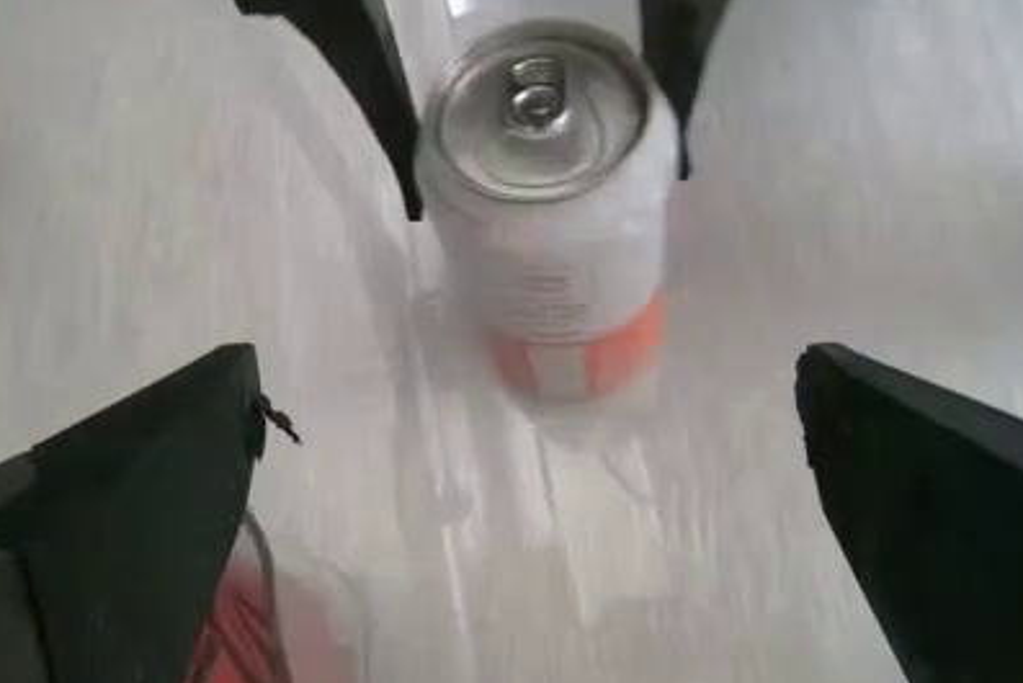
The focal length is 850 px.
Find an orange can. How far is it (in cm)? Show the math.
Position in the image: (550, 210)
Endpoints: (422, 198), (666, 220)
Span in the image = √((666 - 422)² + (220 - 198)²) = 245 px
Physical span ≈ 6.3 cm
Distance from the camera = focal length · physical span / span in the image = 850 · 6.3 / 245 = 21.9 cm
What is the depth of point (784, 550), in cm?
26.8
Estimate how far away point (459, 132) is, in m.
0.212
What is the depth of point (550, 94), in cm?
20.8
